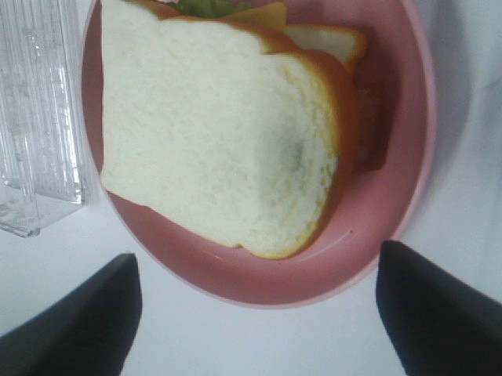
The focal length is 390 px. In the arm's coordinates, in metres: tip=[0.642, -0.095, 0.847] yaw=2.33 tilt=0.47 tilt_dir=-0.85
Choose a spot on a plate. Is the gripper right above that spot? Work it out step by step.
Plate: pixel (373, 211)
Where the gripper would land: (303, 212)
Error right in the image: about 0.022 m
Error up in the image: about -0.013 m
Image right, in the arm's axes = (cos(yaw), sin(yaw)) = (cos(2.33), sin(2.33)) = (-0.688, 0.725)
Image up, in the arm's axes = (-sin(yaw), cos(yaw)) = (-0.725, -0.688)
Move = error right * image right + error up * image up = 0.022 * (-0.688, 0.725) + (-0.013) * (-0.725, -0.688) = (-0.006, 0.025) m
Goal = tip + move = (0.642, -0.095) + (-0.006, 0.025) = (0.636, -0.070) m
Distance to move = sqrt((-0.006)^2 + 0.025^2) = 0.026 m
Lined up (within 0.02 m)? 0.026 >= 0.02, so no
